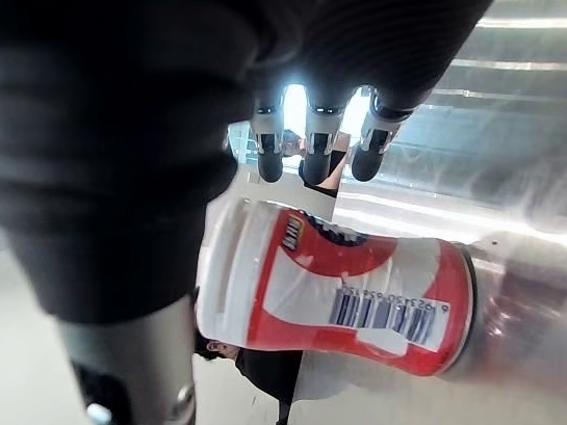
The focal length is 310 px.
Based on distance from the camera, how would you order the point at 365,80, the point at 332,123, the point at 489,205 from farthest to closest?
the point at 489,205 → the point at 332,123 → the point at 365,80

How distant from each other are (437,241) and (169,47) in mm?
165

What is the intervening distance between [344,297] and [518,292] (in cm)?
10.1

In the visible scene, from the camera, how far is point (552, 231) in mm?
161

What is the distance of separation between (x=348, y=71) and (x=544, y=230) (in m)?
0.14

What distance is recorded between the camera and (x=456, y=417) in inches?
7.25

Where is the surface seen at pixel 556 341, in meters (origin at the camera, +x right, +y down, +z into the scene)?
(0.128, 0.061, 0.149)

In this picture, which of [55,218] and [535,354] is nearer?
[55,218]

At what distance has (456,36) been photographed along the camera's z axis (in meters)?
0.08

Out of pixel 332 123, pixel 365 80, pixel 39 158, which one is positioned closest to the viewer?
pixel 39 158

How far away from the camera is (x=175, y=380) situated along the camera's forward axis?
7.2 cm

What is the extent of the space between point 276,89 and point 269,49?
48 millimetres

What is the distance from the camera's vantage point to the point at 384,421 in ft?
0.80

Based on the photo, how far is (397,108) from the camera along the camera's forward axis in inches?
4.75

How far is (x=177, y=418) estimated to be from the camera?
0.248 feet

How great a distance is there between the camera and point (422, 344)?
0.15 meters

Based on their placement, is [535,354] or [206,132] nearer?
[206,132]

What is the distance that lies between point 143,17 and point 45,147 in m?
0.02

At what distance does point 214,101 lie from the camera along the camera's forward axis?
2.12 inches

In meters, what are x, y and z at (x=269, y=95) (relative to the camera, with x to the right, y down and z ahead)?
(-0.005, -0.043, 0.119)

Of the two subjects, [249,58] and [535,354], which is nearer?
[249,58]

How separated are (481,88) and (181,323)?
0.792ft

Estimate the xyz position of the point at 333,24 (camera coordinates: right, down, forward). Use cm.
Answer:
(1.1, -4.3, 7.6)
